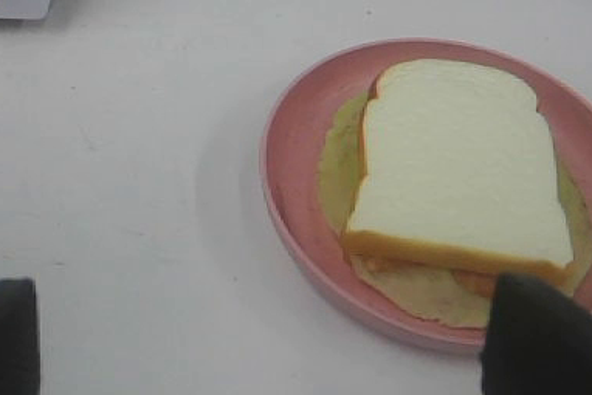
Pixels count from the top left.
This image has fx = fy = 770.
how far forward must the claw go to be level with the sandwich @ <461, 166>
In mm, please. 262 mm
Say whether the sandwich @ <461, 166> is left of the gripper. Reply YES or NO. NO
